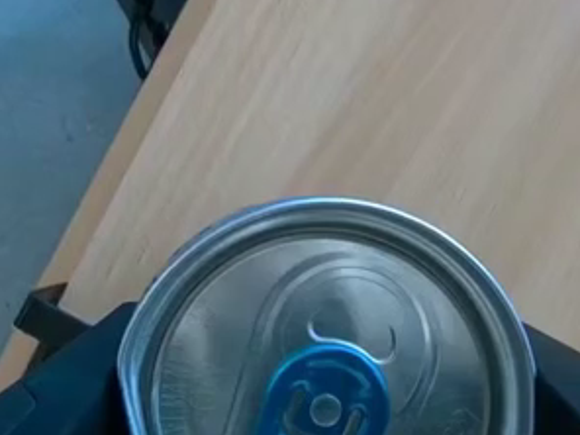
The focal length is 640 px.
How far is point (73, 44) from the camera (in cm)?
114.1
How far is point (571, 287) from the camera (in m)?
0.204
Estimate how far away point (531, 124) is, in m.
0.204
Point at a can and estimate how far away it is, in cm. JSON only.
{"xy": [326, 367], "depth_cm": 7.0}
